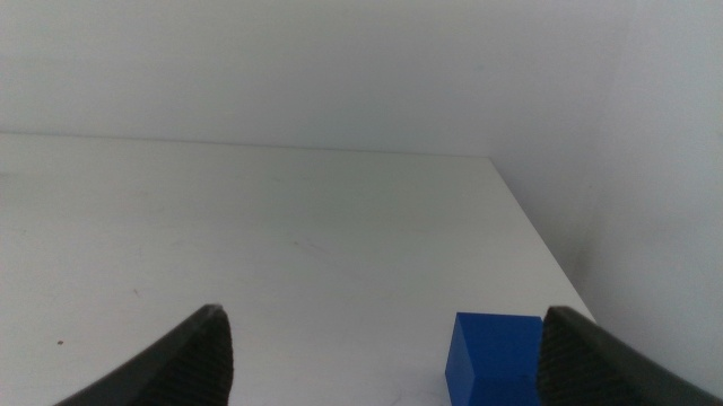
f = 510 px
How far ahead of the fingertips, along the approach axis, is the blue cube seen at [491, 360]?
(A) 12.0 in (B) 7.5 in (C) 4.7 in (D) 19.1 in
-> C
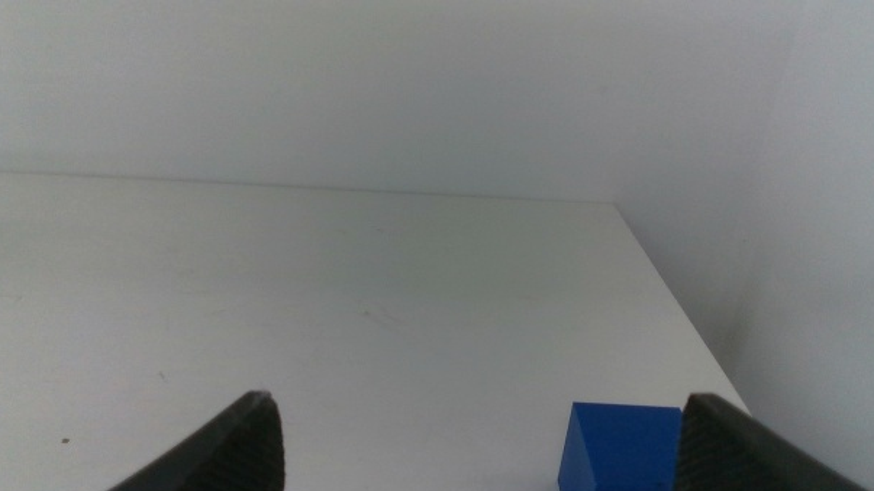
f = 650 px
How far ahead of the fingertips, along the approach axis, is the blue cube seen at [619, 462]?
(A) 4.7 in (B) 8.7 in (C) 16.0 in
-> A
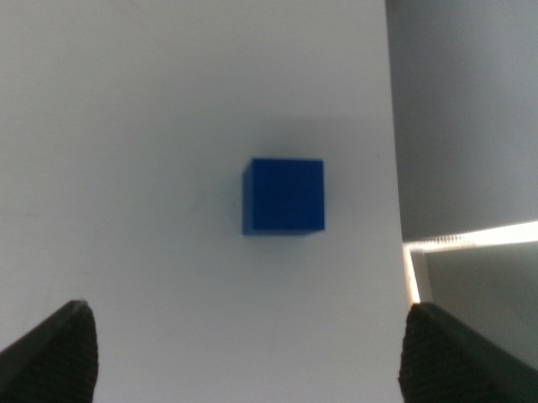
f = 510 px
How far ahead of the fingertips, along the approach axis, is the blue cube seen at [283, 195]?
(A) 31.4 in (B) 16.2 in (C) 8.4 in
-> C
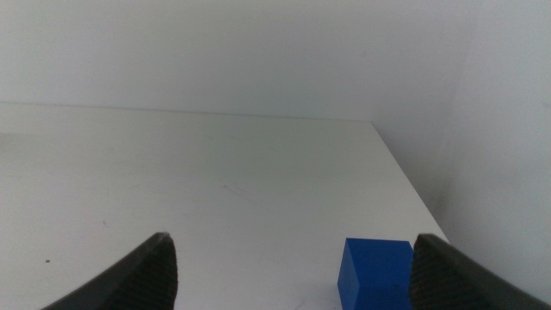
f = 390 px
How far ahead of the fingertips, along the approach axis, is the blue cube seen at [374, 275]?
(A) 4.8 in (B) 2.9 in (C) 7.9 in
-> A
